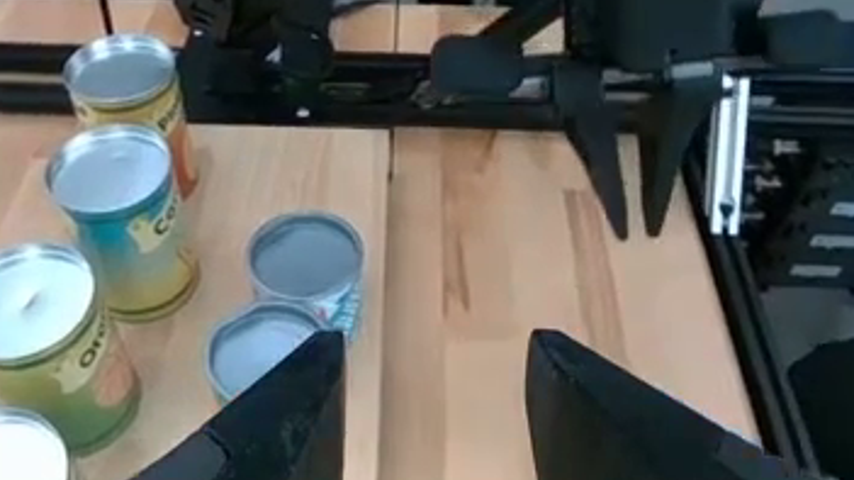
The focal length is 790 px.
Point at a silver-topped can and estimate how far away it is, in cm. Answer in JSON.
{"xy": [307, 247], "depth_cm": 44.5}
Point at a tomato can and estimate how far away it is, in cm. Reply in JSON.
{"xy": [122, 79], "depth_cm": 47.6}
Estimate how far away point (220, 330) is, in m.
0.40
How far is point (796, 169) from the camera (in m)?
0.67
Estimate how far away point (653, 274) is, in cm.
55.4
